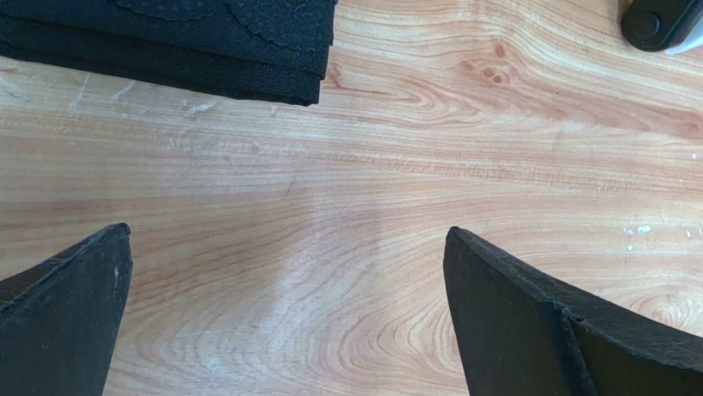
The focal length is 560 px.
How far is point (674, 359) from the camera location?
2.92 inches

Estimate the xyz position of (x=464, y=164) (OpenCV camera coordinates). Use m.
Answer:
(0.043, -0.013, 0.223)

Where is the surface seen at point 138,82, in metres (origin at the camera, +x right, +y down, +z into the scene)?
(-0.061, -0.033, 0.153)

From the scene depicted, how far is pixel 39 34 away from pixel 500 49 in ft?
0.557

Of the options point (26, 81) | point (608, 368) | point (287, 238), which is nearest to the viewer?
point (608, 368)

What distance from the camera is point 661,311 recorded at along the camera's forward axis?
11.85 inches

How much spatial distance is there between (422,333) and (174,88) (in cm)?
12.9

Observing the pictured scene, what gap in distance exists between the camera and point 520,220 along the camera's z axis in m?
0.242

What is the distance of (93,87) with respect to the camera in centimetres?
14.7

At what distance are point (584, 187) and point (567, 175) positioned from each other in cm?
1.3

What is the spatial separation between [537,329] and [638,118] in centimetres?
21.6

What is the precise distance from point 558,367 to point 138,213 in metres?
0.115

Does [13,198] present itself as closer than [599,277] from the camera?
Yes

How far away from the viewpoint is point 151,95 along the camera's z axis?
156 mm

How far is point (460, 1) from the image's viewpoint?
8.48 inches

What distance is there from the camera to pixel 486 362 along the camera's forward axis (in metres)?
0.124

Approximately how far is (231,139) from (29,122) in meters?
0.057

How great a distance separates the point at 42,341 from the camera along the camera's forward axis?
3.49 inches

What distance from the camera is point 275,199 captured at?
0.180 m

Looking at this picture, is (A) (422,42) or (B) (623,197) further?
(B) (623,197)

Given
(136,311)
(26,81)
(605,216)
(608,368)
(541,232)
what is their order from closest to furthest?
(608,368) → (26,81) → (136,311) → (541,232) → (605,216)

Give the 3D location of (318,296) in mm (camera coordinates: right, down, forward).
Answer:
(-12, 33, 192)

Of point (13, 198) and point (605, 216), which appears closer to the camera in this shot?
point (13, 198)
